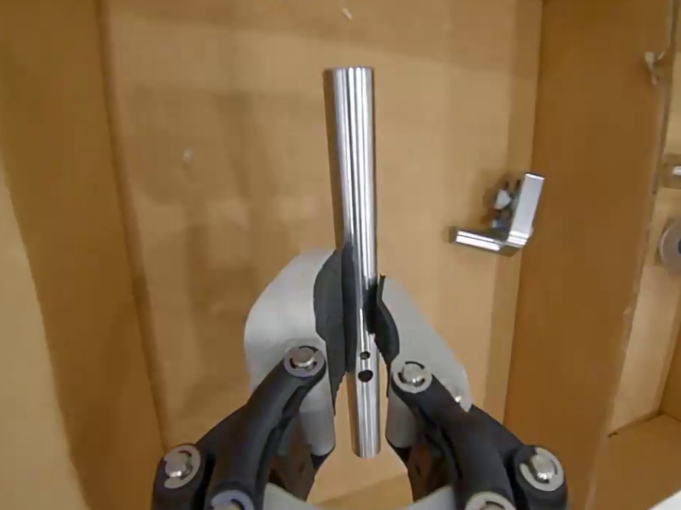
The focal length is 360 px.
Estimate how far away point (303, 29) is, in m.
0.134
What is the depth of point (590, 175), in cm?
17.3
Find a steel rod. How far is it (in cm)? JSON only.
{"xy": [353, 168], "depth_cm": 10.5}
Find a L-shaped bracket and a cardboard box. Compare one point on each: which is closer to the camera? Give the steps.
L-shaped bracket: pixel (500, 225), depth ≈ 18.5 cm
Cardboard box: pixel (44, 258), depth ≈ 7.4 cm
Depths: 7.4 < 18.5
Answer: cardboard box
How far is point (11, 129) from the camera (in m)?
0.066
